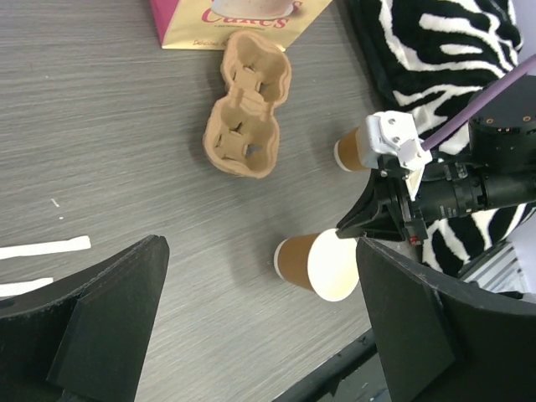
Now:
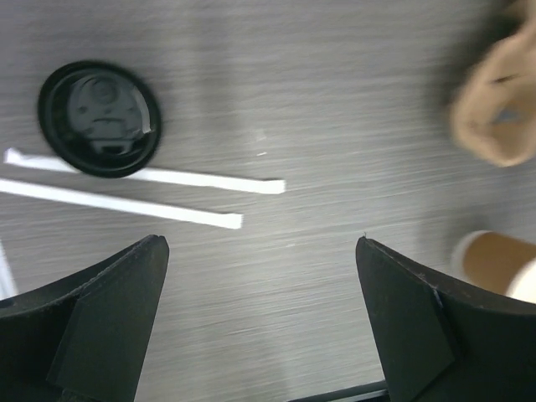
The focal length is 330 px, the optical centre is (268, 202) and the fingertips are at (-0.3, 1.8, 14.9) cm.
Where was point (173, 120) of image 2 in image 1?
out of view
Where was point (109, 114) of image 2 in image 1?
out of view
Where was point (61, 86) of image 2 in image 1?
out of view
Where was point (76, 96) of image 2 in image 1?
out of view
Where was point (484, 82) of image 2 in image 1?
[217, 127]
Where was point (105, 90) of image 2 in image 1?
out of view
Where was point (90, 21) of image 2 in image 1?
out of view
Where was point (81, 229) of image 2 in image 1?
out of view
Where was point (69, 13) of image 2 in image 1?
out of view
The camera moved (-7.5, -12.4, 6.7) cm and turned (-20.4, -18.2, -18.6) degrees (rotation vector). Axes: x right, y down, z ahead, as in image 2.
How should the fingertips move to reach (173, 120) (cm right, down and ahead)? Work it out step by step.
Same point in image 1: out of view, so can't triangulate
Depth by eye ≈ 29.0 cm
Right of the camera = (x - centre x) · depth / focal length = (173 - 268) · 29.0 / 330 = -8.3 cm
Down from the camera = (y - centre y) · depth / focal length = (120 - 202) · 29.0 / 330 = -7.2 cm
From the fingertips = (right, down, depth) - fingertips = (-8.3, -7.2, 29.0) - (-0.3, 1.8, 14.9) = (-8.0, -9.0, 14.1) cm
Between the fingers? no
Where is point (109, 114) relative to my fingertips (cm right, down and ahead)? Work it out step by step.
Same point in image 1: out of view, so can't triangulate
Depth by eye ≈ 26.4 cm
Right of the camera ≈ -12.9 cm
Down from the camera ≈ -7.2 cm
From the fingertips = (right, down, depth) - fingertips = (-12.9, -7.2, 26.4) - (-0.3, 1.8, 14.9) = (-12.6, -9.0, 11.5) cm
Between the fingers? no
